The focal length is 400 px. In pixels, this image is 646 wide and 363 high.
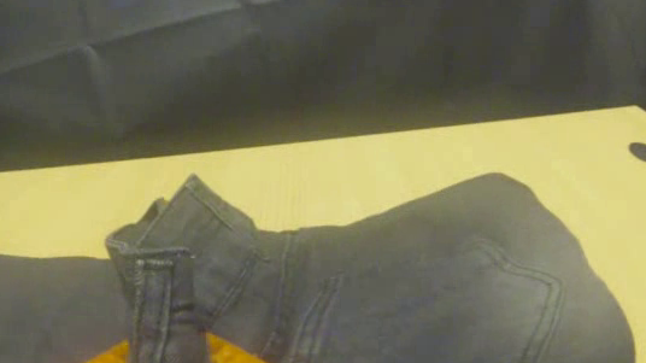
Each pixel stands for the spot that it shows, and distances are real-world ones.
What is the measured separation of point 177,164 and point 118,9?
0.333 meters

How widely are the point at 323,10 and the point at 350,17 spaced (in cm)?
4.1

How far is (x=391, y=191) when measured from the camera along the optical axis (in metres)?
0.372

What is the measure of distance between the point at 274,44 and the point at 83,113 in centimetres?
37.8

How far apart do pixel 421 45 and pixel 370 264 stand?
0.445 metres

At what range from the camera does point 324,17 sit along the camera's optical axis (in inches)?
20.84

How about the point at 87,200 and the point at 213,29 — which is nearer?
the point at 87,200

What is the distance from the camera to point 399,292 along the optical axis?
213 mm

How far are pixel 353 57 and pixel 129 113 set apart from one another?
39.4cm

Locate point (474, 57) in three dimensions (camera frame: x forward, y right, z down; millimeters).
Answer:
(566, 263, -209)

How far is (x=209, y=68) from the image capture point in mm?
563

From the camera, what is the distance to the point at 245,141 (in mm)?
622

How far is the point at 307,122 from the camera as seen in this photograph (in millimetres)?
608

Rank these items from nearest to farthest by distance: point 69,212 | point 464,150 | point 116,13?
point 69,212 < point 464,150 < point 116,13

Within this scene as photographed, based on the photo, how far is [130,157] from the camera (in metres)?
0.633

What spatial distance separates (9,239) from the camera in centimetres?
30.5

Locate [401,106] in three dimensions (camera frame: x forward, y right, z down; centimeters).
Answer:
(59.8, 13.1, -12.7)

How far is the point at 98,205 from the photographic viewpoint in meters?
0.371

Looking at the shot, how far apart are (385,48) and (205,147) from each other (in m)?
0.349

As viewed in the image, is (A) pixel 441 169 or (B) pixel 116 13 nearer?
(A) pixel 441 169

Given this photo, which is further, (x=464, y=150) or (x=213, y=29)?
(x=213, y=29)

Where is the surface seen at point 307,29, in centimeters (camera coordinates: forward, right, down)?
(53.8, -0.7, -25.1)

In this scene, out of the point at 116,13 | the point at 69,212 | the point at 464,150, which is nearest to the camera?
the point at 69,212
